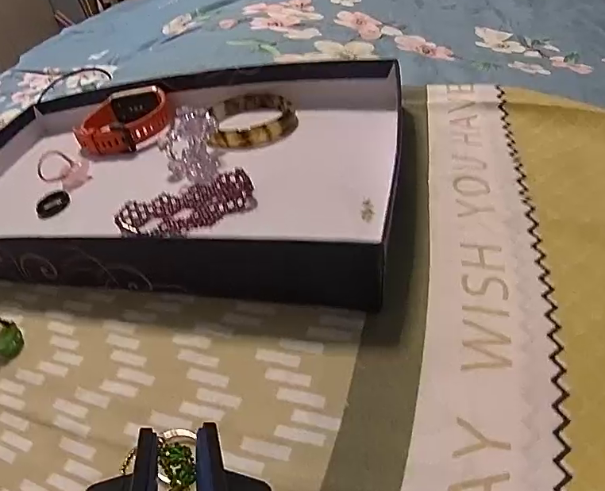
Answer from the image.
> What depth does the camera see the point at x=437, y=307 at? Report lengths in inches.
Approximately 7.0 in.
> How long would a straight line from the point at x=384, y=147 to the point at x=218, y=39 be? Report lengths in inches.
That's roughly 18.2 in.
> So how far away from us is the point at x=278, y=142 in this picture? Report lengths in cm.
The point at x=278, y=142 sits about 28.9 cm away.
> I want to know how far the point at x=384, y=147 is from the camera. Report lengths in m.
Estimated at 0.270 m.
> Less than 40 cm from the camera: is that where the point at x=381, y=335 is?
yes
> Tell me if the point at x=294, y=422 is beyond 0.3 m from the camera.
no
